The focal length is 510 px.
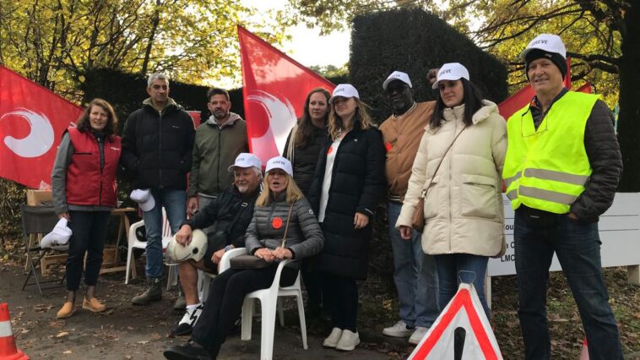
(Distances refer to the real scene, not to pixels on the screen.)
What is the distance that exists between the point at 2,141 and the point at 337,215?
5146 mm

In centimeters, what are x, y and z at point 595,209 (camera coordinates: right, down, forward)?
(136, 14, 252)

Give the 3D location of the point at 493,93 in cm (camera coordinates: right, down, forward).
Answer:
(230, -115, 673)

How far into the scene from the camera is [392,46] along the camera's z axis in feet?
17.5

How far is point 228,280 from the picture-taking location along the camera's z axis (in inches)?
143

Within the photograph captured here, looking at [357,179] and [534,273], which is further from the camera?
[357,179]

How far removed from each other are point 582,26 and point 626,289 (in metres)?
7.87

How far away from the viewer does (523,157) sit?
2.81m

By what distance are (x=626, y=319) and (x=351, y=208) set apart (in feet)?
10.9

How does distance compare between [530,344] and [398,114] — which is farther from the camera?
[398,114]

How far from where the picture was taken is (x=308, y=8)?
1112cm

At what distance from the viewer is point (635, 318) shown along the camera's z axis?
5.21 metres

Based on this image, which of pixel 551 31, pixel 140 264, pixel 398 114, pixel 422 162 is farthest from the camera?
pixel 551 31

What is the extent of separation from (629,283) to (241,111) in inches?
269

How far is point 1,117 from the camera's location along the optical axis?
6.65m

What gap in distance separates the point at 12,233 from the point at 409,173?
8408 mm

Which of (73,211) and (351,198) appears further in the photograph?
(73,211)

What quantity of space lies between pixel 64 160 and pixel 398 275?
10.7 feet

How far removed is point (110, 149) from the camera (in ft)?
16.5

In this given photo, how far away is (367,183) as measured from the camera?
3949mm

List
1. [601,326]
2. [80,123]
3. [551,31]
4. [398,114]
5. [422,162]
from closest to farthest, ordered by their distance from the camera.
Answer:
[601,326], [422,162], [398,114], [80,123], [551,31]

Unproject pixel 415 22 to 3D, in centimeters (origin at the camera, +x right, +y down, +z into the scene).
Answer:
(98, -161, 520)

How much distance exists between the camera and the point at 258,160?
443cm
